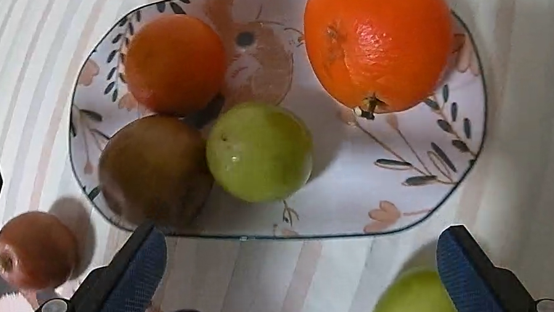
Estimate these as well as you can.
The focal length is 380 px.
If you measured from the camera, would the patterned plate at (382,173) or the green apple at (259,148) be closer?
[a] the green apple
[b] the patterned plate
[a] the green apple

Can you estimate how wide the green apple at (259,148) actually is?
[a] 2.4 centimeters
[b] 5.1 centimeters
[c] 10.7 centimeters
[b] 5.1 centimeters

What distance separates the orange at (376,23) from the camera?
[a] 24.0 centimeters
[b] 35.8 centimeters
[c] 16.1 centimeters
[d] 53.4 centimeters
[c] 16.1 centimeters

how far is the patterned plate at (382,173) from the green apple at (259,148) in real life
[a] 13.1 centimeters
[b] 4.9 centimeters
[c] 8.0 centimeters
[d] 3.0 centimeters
[c] 8.0 centimeters

